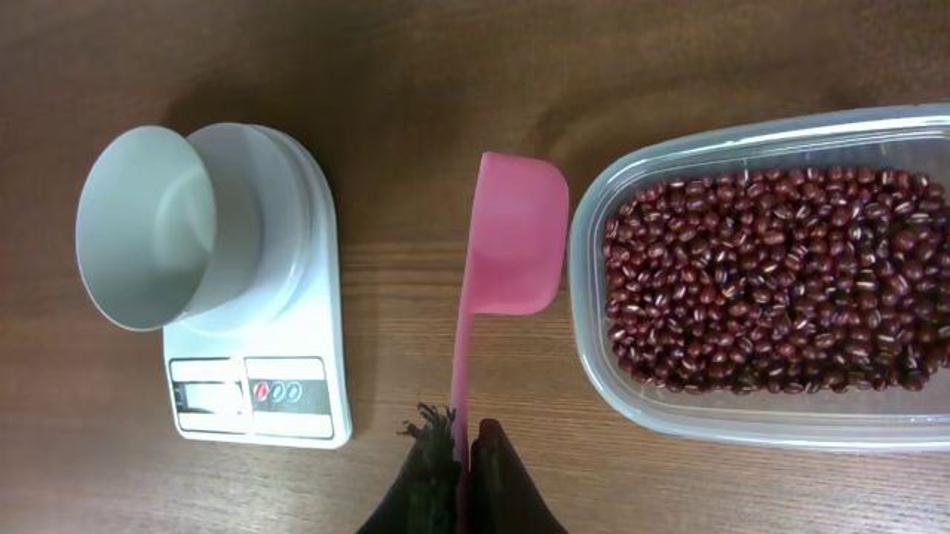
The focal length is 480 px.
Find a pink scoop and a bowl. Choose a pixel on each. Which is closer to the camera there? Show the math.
Pink scoop: at (520, 208), depth ≈ 11.7 cm
Bowl: at (166, 217), depth ≈ 33.0 cm
Compare the depths: 11.7 < 33.0
Closer to the camera: pink scoop
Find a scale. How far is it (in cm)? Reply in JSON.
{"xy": [253, 350], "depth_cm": 32.8}
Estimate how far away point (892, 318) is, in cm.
18.8
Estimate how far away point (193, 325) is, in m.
0.33
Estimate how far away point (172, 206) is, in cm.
33.0
